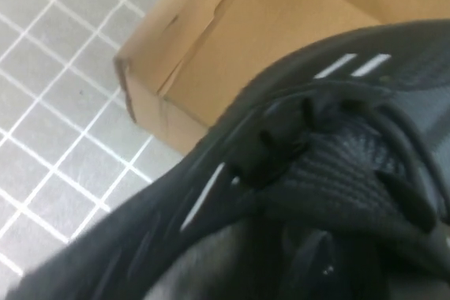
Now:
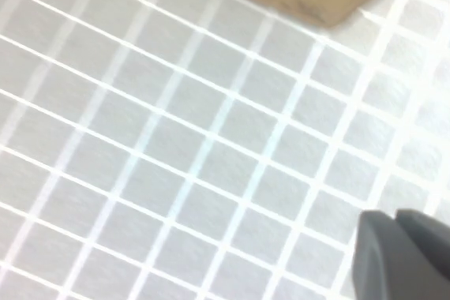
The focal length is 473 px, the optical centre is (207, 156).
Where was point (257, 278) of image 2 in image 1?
out of view
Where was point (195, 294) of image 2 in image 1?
out of view
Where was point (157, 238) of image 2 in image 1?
out of view
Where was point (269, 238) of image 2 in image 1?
out of view
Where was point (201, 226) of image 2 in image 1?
out of view
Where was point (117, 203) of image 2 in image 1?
out of view
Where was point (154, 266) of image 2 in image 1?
out of view
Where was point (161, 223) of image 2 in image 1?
out of view
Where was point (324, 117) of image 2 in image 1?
out of view
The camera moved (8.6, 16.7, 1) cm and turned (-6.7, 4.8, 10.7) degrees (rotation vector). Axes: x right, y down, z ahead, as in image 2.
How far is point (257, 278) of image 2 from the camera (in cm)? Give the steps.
Match in image 1: out of view, so can't triangulate
Depth by eye ≈ 37.3 cm
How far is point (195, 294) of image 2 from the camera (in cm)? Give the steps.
Match in image 1: out of view, so can't triangulate
Depth by eye ≈ 36.6 cm
